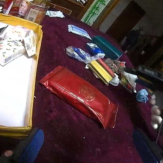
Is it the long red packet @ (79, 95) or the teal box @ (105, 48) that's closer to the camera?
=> The long red packet.
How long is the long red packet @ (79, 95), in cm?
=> 16.9 cm.
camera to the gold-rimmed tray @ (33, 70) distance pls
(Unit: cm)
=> 18.8 cm.
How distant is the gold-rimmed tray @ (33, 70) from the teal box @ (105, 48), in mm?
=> 366 mm.
